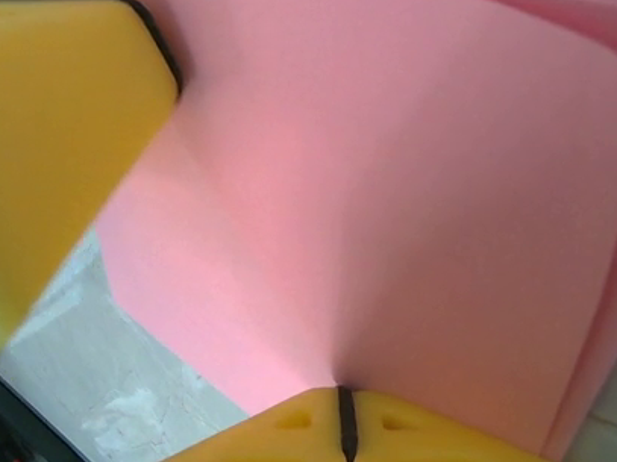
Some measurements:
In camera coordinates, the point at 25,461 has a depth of 0.332 m.
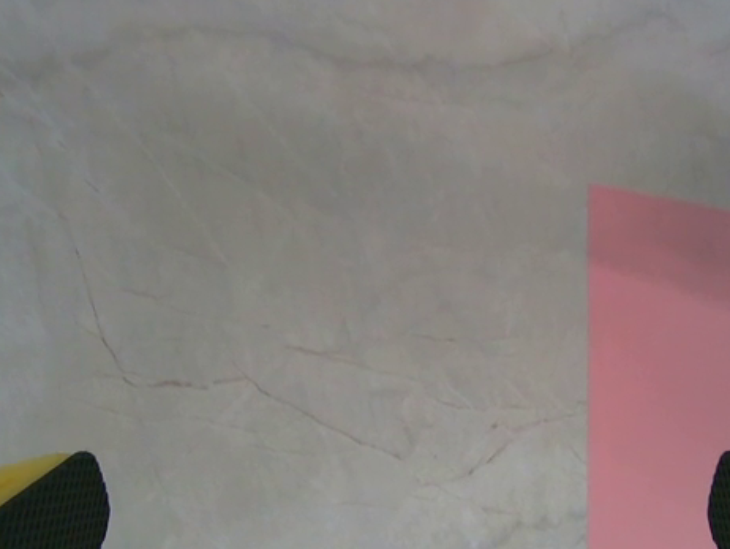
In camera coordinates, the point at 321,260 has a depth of 0.215 m.
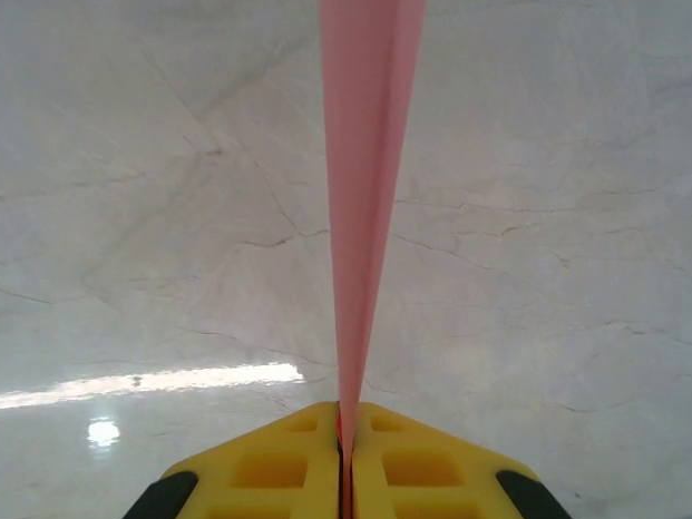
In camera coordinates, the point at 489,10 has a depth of 0.239 m.
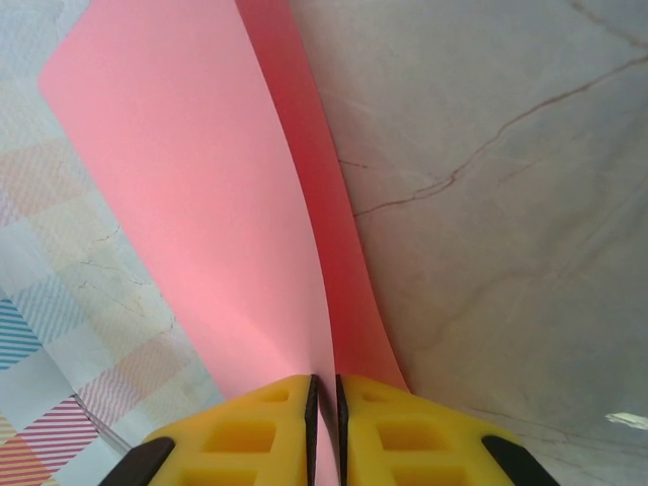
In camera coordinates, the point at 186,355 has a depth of 0.182 m.
